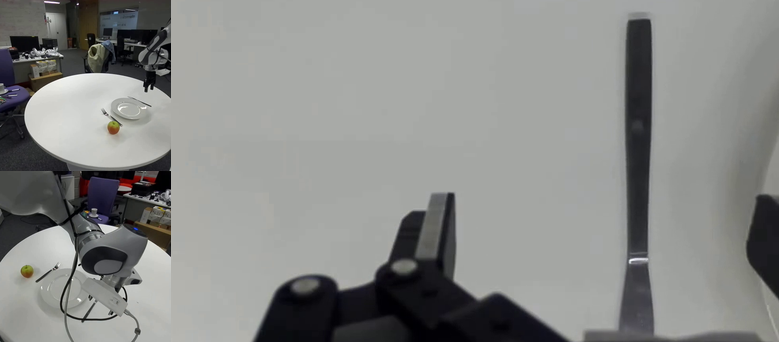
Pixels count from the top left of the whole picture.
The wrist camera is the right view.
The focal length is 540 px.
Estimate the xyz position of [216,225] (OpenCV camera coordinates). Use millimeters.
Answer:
(-116, 24, 249)

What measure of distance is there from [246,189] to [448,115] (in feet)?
0.316

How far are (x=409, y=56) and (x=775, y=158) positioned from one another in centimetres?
16.5

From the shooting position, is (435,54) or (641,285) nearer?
(435,54)

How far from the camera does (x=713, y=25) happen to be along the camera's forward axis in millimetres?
239

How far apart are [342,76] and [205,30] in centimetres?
5.9

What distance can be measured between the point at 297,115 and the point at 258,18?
4.4 centimetres

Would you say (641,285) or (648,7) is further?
(641,285)

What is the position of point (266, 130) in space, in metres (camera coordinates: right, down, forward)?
(-0.091, -0.018, 0.241)

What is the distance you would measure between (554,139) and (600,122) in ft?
0.073

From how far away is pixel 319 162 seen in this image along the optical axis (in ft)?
0.803

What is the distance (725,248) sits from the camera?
0.860 ft

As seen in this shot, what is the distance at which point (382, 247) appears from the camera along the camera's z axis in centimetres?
25.5

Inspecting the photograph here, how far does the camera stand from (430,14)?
232 millimetres

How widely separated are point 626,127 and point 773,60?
0.075m

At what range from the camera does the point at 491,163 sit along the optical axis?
0.814ft

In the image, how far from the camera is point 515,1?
233 mm

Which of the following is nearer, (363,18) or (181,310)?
(363,18)

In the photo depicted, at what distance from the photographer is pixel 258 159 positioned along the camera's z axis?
0.243 metres

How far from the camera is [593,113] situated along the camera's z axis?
24.5 centimetres

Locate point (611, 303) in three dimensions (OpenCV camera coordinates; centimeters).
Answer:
(6.7, 6.5, 26.6)
